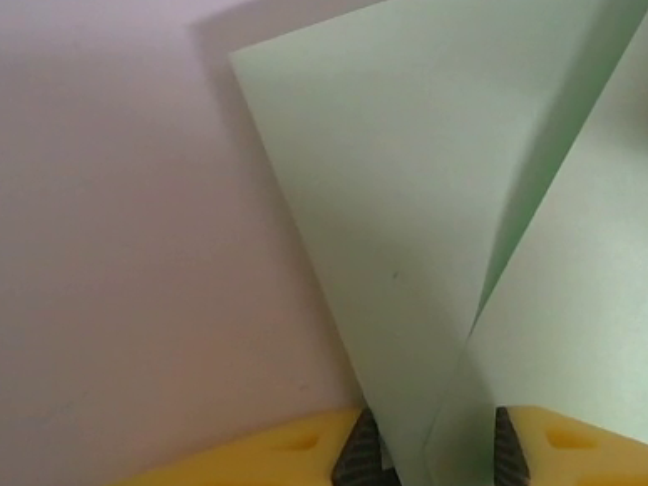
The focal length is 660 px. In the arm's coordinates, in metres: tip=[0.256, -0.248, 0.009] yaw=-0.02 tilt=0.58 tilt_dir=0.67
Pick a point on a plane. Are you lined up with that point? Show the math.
Plane: pixel (645, 225)
Going straight down, the gripper lands at: (427, 429)
Error right in the image ≈ 0.038 m
Error up in the image ≈ 0.027 m
Image right, in the arm's axes = (cos(yaw), sin(yaw)) = (cos(-0.02), sin(-0.02)) = (1.000, -0.020)
Image up, in the arm's axes = (-sin(yaw), cos(yaw)) = (0.020, 1.000)
Move = error right * image right + error up * image up = 0.038 * (1.000, -0.020) + 0.027 * (0.020, 1.000) = (0.039, 0.026) m
New position = tip + move = (0.256, -0.248) + (0.039, 0.026) = (0.295, -0.222) m
Length of the move = sqrt(0.039^2 + 0.026^2) = 0.047 m
Lined up (within 0.02 m)? 0.047 >= 0.02, so no
